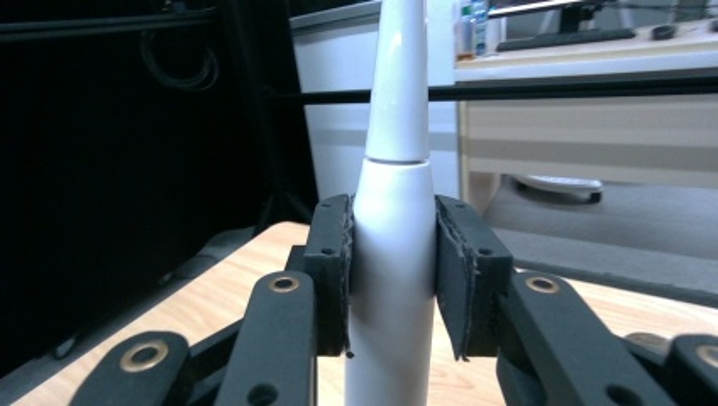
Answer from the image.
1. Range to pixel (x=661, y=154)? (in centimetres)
108.5 cm.
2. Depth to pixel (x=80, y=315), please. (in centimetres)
119.4 cm.
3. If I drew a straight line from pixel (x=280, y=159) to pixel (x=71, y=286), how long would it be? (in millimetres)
812 mm.
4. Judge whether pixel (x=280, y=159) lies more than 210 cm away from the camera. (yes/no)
No.
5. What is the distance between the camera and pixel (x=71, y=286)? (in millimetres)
1146 mm.
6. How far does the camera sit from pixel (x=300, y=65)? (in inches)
60.4 in.
